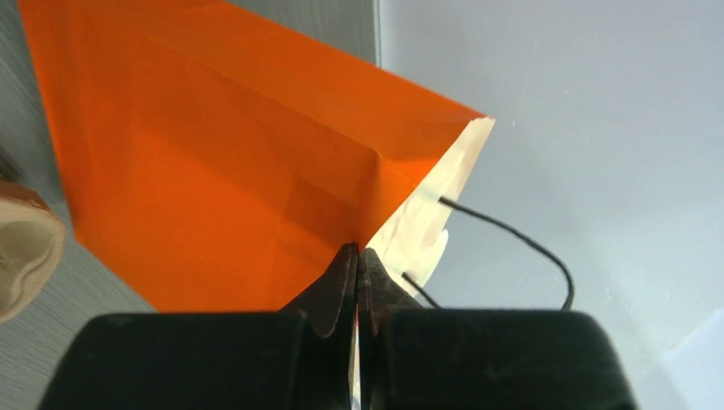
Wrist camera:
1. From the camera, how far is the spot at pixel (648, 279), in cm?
~56.7cm
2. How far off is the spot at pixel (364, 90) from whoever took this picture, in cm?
~16.9cm
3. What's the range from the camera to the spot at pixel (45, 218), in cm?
~25.8cm
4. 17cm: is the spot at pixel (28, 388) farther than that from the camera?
yep
